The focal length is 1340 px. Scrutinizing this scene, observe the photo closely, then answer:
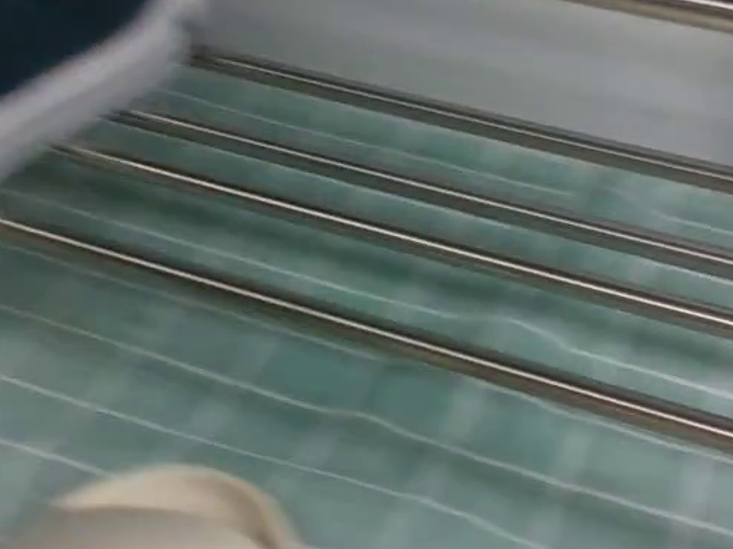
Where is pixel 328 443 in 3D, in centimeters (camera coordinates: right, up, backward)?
(-1.5, -6.8, -53.6)

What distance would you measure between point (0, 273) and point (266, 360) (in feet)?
0.474

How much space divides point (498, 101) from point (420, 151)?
0.048m

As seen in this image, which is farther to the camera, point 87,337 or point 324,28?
point 324,28

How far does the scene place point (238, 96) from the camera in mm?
760

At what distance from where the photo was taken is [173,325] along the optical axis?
0.601m

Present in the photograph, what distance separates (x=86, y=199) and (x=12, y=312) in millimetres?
96

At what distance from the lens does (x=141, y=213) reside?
0.676m

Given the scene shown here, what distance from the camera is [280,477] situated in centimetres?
52.2

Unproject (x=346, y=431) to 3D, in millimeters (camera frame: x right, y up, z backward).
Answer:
(-8, -64, -542)

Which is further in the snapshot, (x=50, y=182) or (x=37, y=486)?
(x=50, y=182)

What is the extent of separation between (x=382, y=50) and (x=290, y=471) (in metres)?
0.277

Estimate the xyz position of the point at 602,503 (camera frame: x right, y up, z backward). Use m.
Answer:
(0.090, -0.088, -0.509)

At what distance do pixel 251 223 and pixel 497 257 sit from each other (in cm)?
13.0

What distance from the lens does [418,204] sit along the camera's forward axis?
2.227 ft

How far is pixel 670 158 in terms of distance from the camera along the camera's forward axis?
2.090ft

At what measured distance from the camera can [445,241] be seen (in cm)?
62.9

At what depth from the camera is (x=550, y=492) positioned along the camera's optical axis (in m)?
0.514

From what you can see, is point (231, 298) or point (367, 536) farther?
point (231, 298)

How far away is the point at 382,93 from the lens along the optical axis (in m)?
0.706

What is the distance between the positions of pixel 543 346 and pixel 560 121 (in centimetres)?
15.2
